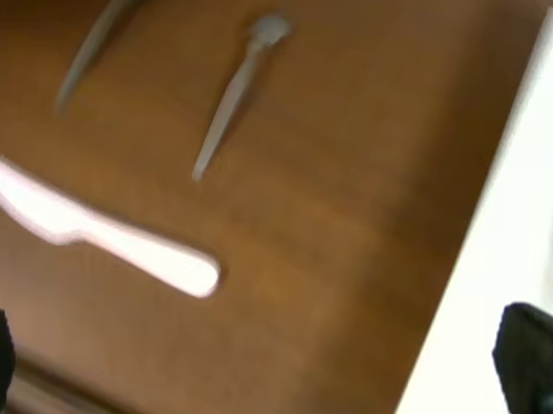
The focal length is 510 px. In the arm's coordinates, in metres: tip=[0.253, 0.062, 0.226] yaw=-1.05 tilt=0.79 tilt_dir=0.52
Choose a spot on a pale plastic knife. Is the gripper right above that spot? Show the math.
Pale plastic knife: pixel (62, 221)
Spot straight below the gripper: (255, 331)
Error right in the picture ≈ -0.129 m
Error up in the picture ≈ 0.068 m
Picture right, in the arm's axes = (cos(yaw), sin(yaw)) = (cos(-1.05), sin(-1.05)) = (0.498, -0.867)
Picture up, in the arm's axes = (-sin(yaw), cos(yaw)) = (0.867, 0.498)
Move = error right × picture right + error up × picture up = -0.129 × (0.498, -0.867) + 0.068 × (0.867, 0.498) = (-0.005, 0.146) m
Target = tip + move = (0.253, 0.062) + (-0.005, 0.146) = (0.248, 0.208) m
Distance to move = √((-0.005)² + 0.146²) = 0.146 m
Lined up (within 0.02 m)? 0.146 ≥ 0.02, so no
